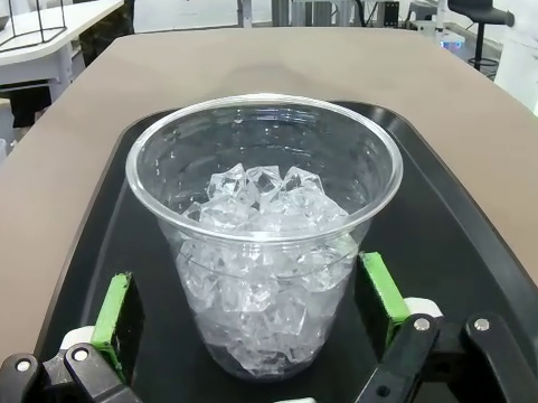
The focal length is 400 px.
Estimate the true distance between the black tray at [446, 256] and the iced cup at [265, 290]. Tell me briefly. Answer: Looks like 0.163 meters.
Estimate the iced cup at [265, 290]'s real width, not how big it looks in the image. Tell me briefly. Answer: 0.085 meters or so.
